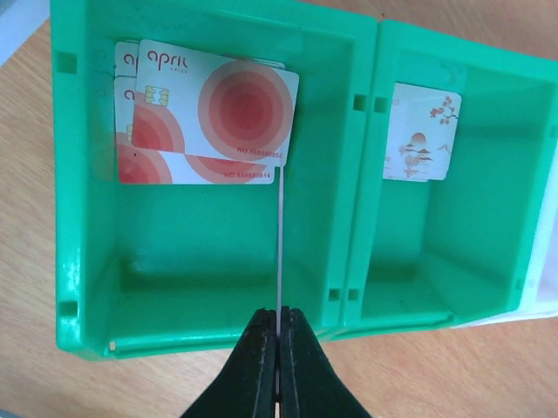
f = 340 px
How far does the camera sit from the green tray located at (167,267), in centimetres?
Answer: ~21.4 cm
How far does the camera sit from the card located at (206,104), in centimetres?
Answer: ~18.1 cm
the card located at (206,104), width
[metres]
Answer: ~0.053 m
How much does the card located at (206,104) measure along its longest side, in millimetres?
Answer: ~83 mm
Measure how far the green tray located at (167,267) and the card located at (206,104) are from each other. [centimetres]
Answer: ~10.3 cm
